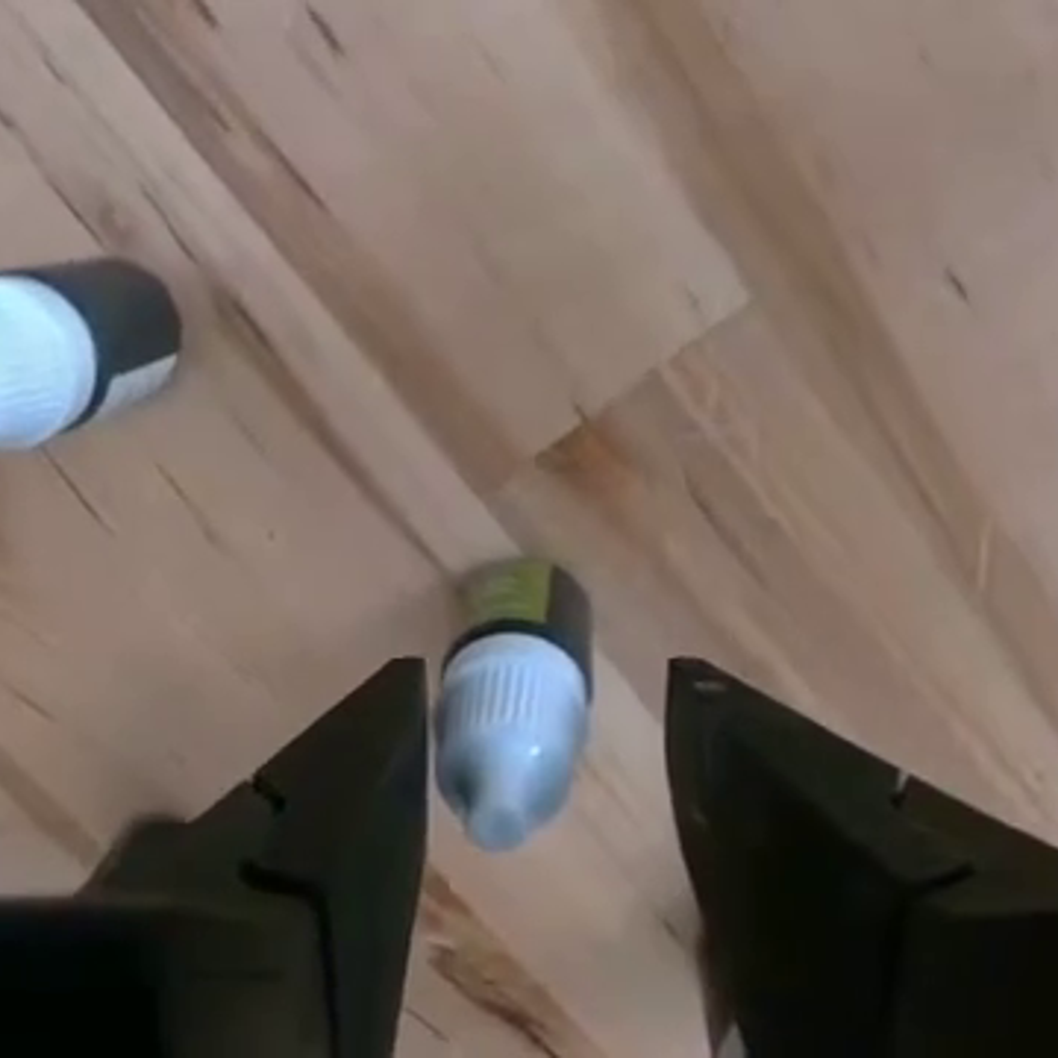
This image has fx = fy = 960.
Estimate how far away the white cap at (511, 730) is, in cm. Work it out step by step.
Physical size ≈ 2.4 cm
Edge pixels: (511, 633), (511, 847)
Apparent size = 847 − 633 = 214 px
Depth = focal length × physical size / apparent size = 960 × 2.4 / 214 = 10.8 cm
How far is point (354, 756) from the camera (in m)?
0.08
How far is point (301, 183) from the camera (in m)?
0.12
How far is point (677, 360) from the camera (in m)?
0.12
